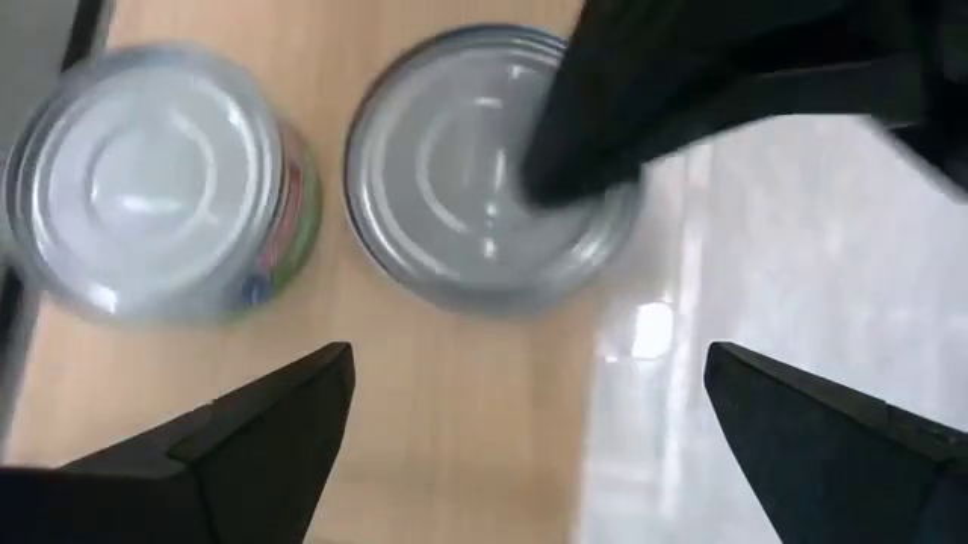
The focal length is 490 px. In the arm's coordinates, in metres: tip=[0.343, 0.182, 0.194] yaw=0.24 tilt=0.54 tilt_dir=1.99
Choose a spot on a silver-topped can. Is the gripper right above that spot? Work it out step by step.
Silver-topped can: at (162, 206)
Spot straight below the gripper: (537, 365)
Error right in the image ≈ -0.099 m
Error up in the image ≈ 0.043 m
Image right, in the arm's axes = (cos(yaw), sin(yaw)) = (cos(0.24), sin(0.24)) = (0.971, 0.238)
Image up, in the arm's axes = (-sin(yaw), cos(yaw)) = (-0.238, 0.971)
Move = error right × image right + error up × image up = -0.099 × (0.971, 0.238) + 0.043 × (-0.238, 0.971) = (-0.106, 0.018) m
Goal = tip + move = (0.343, 0.182) + (-0.106, 0.018) = (0.237, 0.200) m
Distance to move = √((-0.106)² + 0.018²) = 0.108 m
Lined up (within 0.02 m)? 0.108 ≥ 0.02, so no
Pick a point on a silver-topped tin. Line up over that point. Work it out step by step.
Silver-topped tin: at (489, 256)
Spot straight below the gripper: (537, 365)
Error right in the image ≈ -0.011 m
Error up in the image ≈ 0.027 m
Image right, in the arm's axes = (cos(yaw), sin(yaw)) = (cos(0.24), sin(0.24)) = (0.971, 0.238)
Image up, in the arm's axes = (-sin(yaw), cos(yaw)) = (-0.238, 0.971)
Move = error right × image right + error up × image up = -0.011 × (0.971, 0.238) + 0.027 × (-0.238, 0.971) = (-0.017, 0.024) m
Goal = tip + move = (0.343, 0.182) + (-0.017, 0.024) = (0.326, 0.206) m
Distance to move = √((-0.017)² + 0.024²) = 0.029 m
Lined up before moving (within 0.02 m)? 0.029 ≥ 0.02, so no
